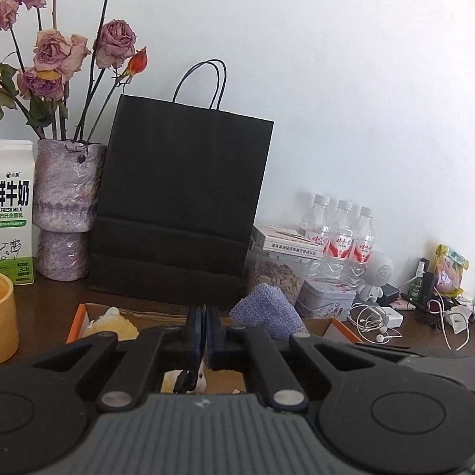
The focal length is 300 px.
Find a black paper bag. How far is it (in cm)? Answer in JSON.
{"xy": [180, 191], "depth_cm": 45.9}
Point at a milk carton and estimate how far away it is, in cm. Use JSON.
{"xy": [13, 161], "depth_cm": 36.5}
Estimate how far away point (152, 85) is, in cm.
50.0
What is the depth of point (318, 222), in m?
0.582
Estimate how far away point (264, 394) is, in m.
0.061
